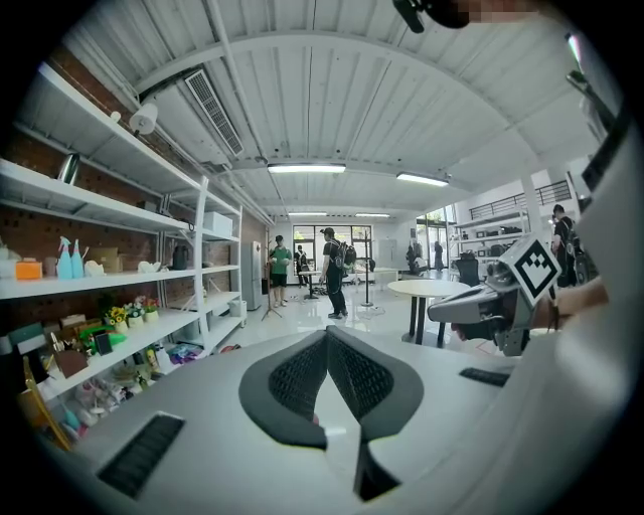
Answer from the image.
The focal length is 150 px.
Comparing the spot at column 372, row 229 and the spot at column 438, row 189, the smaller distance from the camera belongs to the spot at column 438, row 189.
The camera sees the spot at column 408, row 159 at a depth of 2.34 meters.
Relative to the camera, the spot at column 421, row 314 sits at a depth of 1.48 meters.
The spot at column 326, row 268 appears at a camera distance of 2.59 meters.
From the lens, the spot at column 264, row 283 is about 4.57 meters away.
